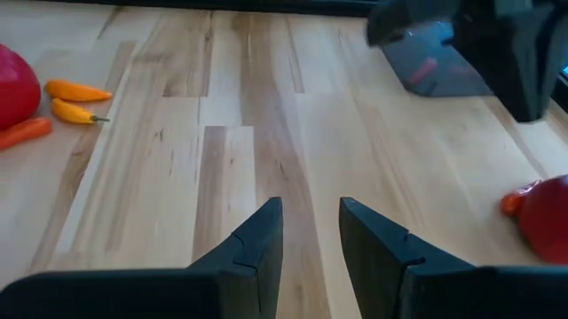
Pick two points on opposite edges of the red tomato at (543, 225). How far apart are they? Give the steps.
Physical span ≈ 5.6 cm
Opposite edges: (543, 182), (543, 259)
Span in the image = 259 - 182 = 77 px
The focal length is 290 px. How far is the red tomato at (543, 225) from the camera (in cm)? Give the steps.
Depth = focal length * physical span / span in the image = 290 * 5.6 / 77 = 21.1 cm
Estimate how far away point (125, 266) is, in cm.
18.4
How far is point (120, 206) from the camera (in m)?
0.208
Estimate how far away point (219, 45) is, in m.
0.346
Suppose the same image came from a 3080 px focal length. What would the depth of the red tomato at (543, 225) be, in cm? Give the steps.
Depth = focal length * physical span / span in the image = 3080 * 5.6 / 77 = 224.0 cm
